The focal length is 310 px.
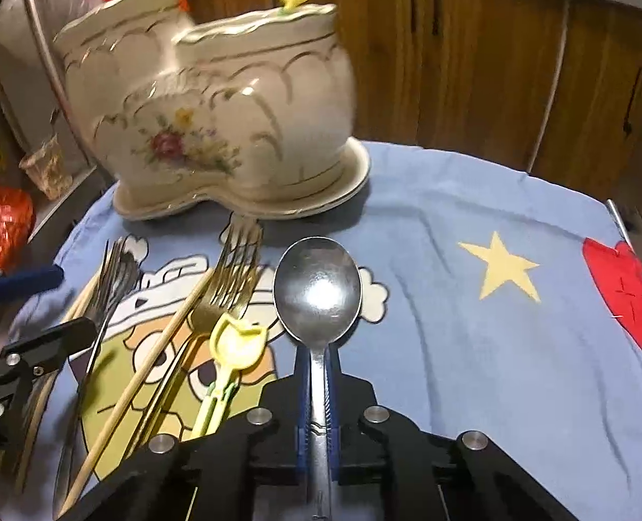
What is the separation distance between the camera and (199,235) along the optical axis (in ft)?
0.62

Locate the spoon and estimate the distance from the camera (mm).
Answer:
(317, 286), 138 mm

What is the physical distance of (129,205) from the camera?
184mm

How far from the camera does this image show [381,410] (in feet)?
0.26

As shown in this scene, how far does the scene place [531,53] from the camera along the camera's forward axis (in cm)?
57.5

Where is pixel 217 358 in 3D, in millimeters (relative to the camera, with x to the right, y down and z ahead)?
(-47, 44, 131)

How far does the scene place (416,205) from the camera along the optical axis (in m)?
0.18

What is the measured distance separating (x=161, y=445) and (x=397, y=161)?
217 mm

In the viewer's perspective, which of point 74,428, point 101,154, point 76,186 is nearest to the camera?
point 74,428

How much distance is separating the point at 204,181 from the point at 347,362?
0.13 meters

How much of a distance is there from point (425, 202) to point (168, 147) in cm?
15.3

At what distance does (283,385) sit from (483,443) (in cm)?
6.3

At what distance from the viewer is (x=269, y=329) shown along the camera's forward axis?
0.14 meters

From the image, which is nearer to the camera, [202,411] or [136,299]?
[202,411]

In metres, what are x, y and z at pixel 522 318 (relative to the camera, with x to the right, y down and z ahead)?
(0.101, 0.027, 0.131)

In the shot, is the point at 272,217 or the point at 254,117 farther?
the point at 272,217

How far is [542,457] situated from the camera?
0.09m

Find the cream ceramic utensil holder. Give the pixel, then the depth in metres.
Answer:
(215, 114), 0.123 metres

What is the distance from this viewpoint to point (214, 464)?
2.26 inches
